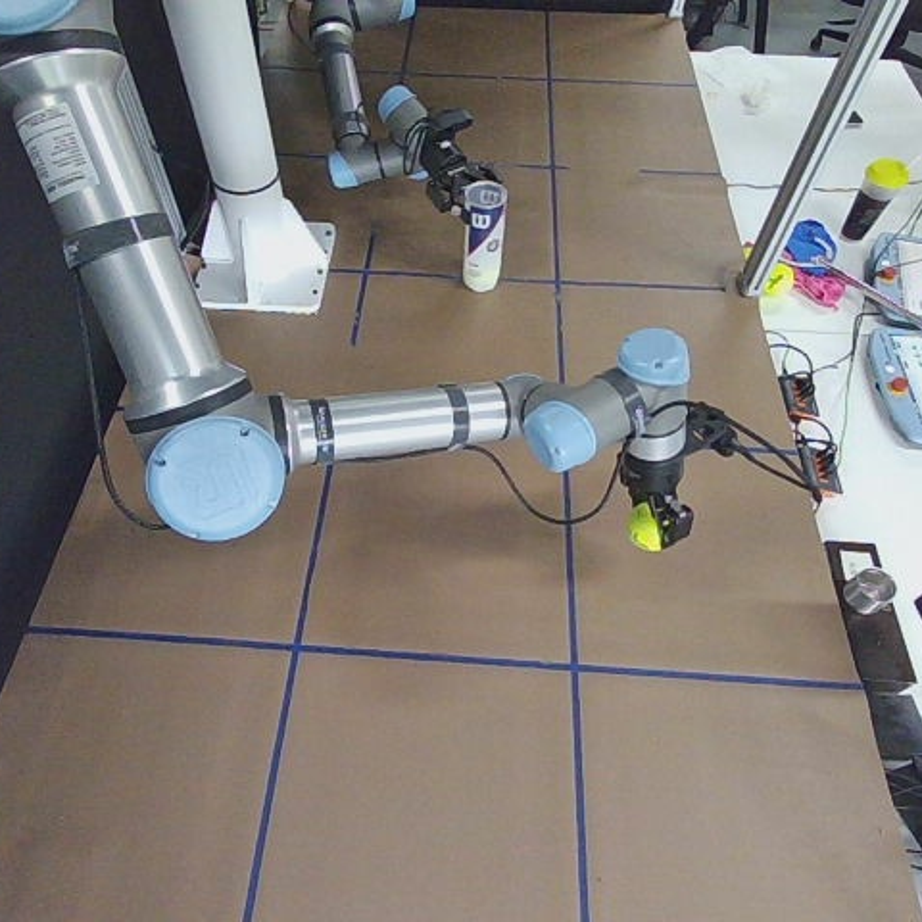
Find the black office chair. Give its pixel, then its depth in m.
(896, 47), 1.021 m
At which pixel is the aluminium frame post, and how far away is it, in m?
(865, 54), 1.037 m
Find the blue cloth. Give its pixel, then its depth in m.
(811, 241), 1.689 m
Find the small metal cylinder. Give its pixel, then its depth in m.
(867, 592), 1.080 m
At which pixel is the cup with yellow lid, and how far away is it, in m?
(882, 177), 1.562 m
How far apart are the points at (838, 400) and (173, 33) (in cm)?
136.0
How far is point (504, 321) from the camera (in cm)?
139.8
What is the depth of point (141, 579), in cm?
108.6
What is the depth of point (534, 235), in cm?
155.7
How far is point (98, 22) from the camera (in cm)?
54.5
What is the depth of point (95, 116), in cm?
55.5
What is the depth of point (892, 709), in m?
1.044
